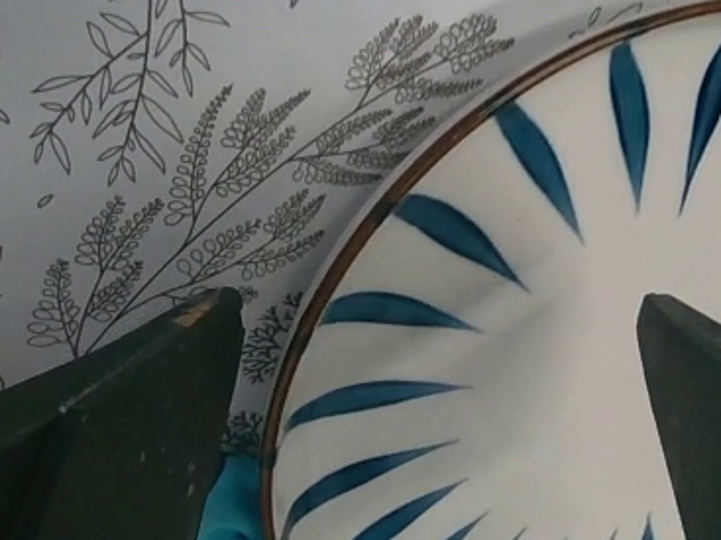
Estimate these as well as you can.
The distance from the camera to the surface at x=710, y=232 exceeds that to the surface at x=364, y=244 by 0.036 m.
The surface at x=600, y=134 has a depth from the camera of 0.155 m.
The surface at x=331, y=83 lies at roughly 0.143 m from the camera.
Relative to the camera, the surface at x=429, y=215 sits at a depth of 0.152 m.
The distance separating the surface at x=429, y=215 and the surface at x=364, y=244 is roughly 0.016 m.
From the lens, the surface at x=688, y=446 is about 0.120 m away.
